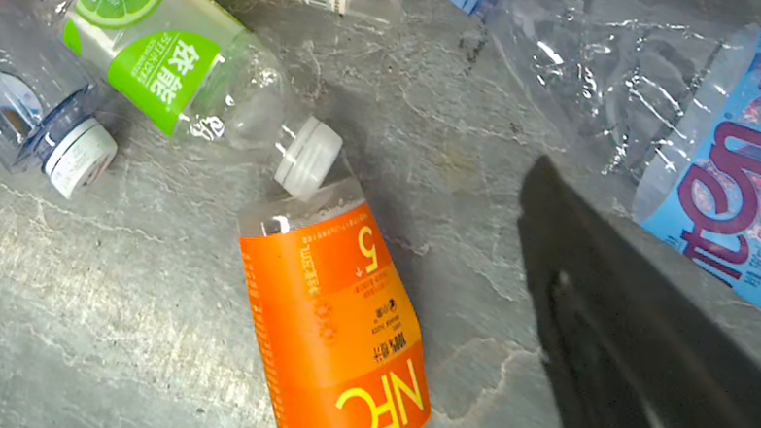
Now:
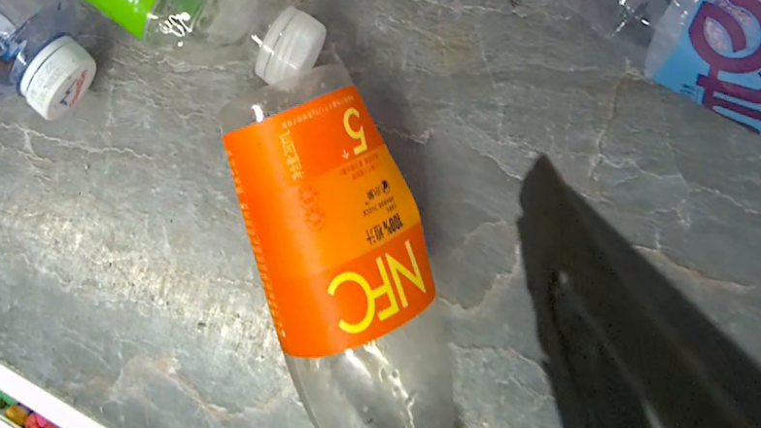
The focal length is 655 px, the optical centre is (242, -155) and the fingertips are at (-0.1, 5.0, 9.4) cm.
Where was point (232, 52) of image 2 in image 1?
[254, 154]
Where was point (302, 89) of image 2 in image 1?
[321, 202]
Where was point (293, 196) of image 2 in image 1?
[308, 310]
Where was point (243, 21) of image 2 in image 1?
[259, 117]
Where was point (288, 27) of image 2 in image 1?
[310, 139]
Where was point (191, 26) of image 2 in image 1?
[221, 131]
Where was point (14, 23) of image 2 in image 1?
[35, 94]
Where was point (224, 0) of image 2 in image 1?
[249, 103]
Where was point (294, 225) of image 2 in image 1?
[307, 337]
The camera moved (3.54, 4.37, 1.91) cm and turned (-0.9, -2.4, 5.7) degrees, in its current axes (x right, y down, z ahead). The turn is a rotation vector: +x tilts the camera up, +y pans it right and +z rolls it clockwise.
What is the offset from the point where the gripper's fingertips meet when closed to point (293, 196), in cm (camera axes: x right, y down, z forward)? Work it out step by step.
Match in image 1: (308, 310)
Lens distortion: small, but non-square pixels can throw off triangulation
Depth by eye: about 24.4 cm
Right of the camera: about 1.9 cm
Down from the camera: about 12.2 cm
From the fingertips = (right, down, depth) - fingertips = (1.9, 12.2, 24.4) - (-0.1, 5.0, 9.4) = (2.0, 7.2, 15.0) cm
Would the fingertips close on that exact spot? no
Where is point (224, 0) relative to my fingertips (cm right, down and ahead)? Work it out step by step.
Match in image 1: (249, 103)
Lens distortion: small
Corrected for the turn = (249, 103) rotated by (0.9, 2.4, -5.7) degrees = (301, 88)
Disparity in y = 88 - 0 = 88 px
Pixels from centre = 88 - (-155) = 243 px
Depth = (focal length * move down - pixels from centre * move ahead) / disparity = (655 * 4.37 - 243 * 1.91) / 88 = (2862.35 - 464.13) / 88 = 2398.22 / 88 = 27.3 cm
Right of the camera: about -0.8 cm
Down from the camera: about 6.0 cm
From the fingertips = (right, down, depth) - fingertips = (-0.8, 6.0, 27.3) - (-0.1, 5.0, 9.4) = (-0.7, 1.0, 17.9) cm
Would the fingertips close on that exact spot? no
